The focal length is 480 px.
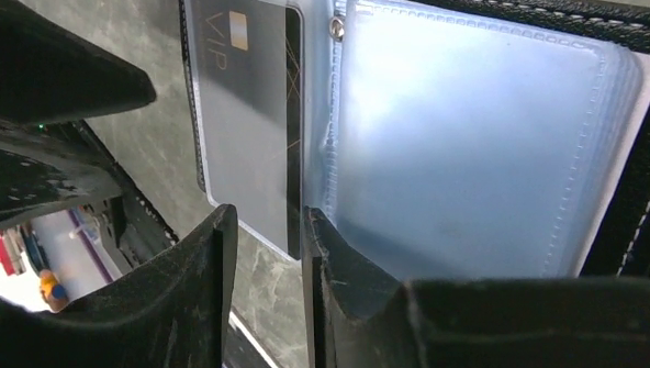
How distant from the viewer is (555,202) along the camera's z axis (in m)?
0.095

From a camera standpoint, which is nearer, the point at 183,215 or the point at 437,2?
the point at 437,2

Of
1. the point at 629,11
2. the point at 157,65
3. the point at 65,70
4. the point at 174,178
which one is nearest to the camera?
the point at 629,11

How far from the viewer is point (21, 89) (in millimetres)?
155

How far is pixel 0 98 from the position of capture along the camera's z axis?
6.18 inches

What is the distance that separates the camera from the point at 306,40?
4.89 inches

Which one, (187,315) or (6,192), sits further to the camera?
(6,192)

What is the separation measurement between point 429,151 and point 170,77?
0.142 meters

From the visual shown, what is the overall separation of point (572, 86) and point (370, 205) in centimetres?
6.1

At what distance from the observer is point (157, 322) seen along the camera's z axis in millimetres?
64

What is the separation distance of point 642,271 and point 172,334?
0.083 meters

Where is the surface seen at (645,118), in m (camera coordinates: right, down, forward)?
(0.051, -0.011, 0.080)

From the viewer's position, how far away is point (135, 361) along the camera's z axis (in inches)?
2.13

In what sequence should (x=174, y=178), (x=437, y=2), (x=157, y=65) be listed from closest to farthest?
1. (x=437, y=2)
2. (x=157, y=65)
3. (x=174, y=178)

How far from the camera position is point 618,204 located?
0.288ft

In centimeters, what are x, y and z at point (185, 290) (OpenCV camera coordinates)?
(-2.5, 1.9, 8.3)

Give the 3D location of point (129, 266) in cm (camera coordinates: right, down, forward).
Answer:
(-15.4, 6.5, 36.7)

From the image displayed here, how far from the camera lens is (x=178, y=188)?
0.822 feet

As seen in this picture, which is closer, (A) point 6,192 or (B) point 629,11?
(B) point 629,11

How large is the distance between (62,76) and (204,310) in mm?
107

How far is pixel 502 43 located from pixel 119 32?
203 millimetres

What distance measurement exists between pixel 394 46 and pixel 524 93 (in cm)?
3.0

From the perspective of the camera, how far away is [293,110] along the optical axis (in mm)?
138
